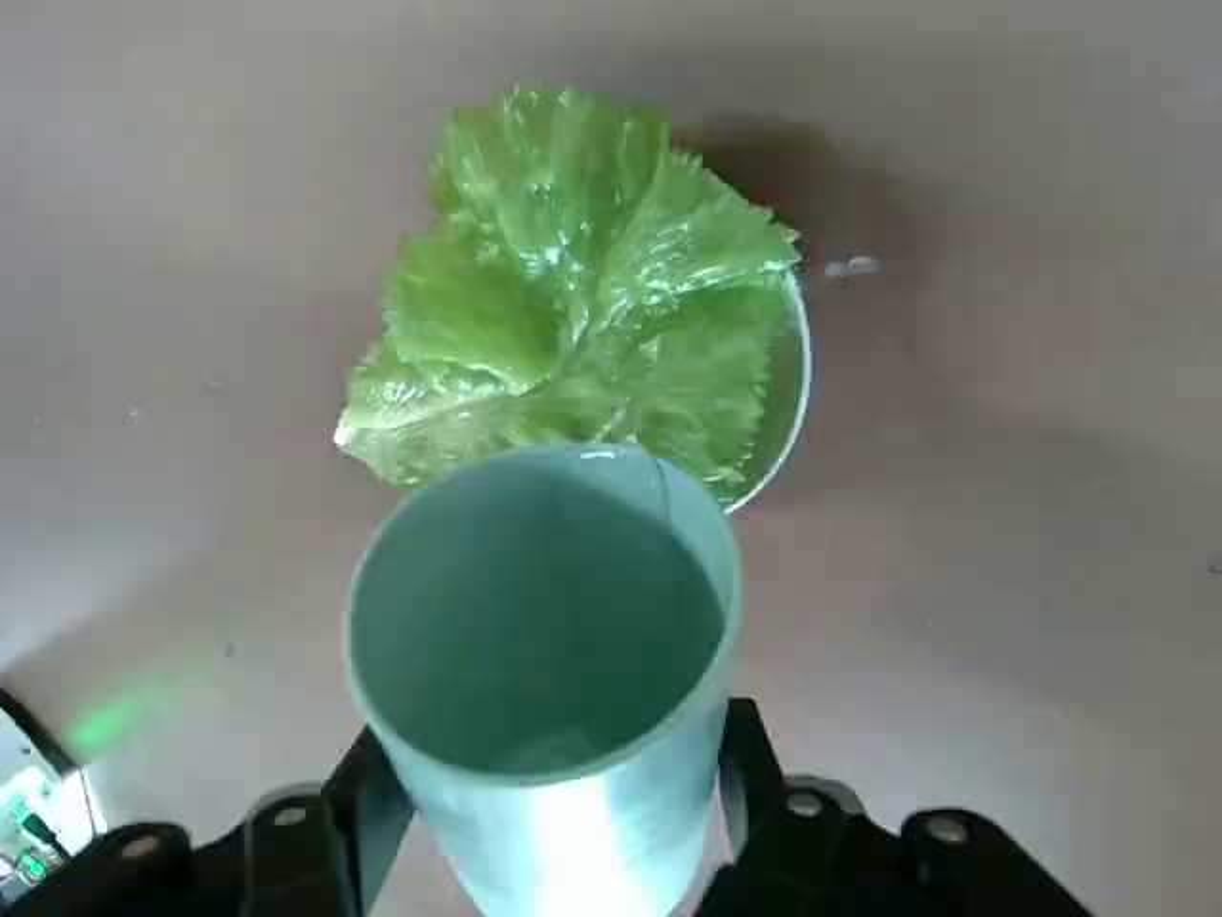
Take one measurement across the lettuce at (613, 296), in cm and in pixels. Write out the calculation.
Actual size ≈ 11.3 cm
Opposite edges: (383, 283), (793, 307)
Size in pixels = √((793 - 383)² + (307 - 283)²) = 411 px
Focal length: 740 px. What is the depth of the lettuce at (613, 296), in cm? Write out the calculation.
Distance = focal length × actual size / size in pixels = 740 × 11.3 / 411 = 20.3 cm
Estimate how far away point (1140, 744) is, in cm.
24.6
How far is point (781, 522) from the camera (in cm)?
27.1
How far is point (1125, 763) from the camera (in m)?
0.250
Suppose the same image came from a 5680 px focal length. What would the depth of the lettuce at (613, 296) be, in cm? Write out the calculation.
Distance = focal length × actual size / size in pixels = 5680 × 11.3 / 411 = 156.2 cm
